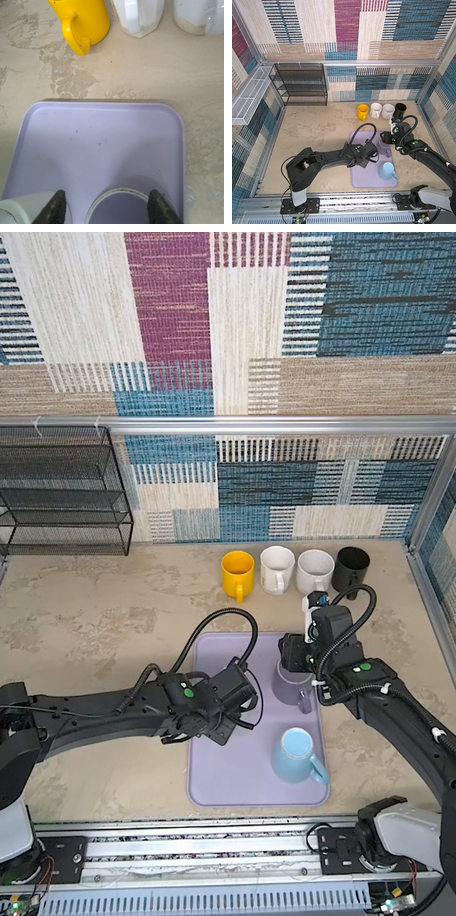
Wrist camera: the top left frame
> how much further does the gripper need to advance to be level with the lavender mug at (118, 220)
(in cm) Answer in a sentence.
Projected onto the approach axis, the distance from the fingertips to the lavender mug at (118, 220) comes to 1.6cm.
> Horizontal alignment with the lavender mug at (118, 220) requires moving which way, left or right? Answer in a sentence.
From the hand's current position, the lavender mug at (118, 220) is to the right.
